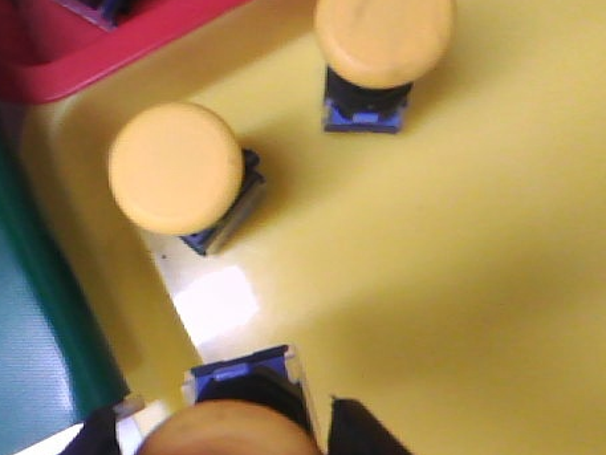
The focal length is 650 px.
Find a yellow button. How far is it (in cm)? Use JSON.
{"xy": [385, 27], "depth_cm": 18.1}
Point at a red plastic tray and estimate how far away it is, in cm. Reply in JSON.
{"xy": [36, 51], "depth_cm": 26.4}
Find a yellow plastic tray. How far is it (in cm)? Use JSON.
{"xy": [450, 267], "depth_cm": 24.6}
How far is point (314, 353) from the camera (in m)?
0.250
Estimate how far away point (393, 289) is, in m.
0.248
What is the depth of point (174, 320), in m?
0.253
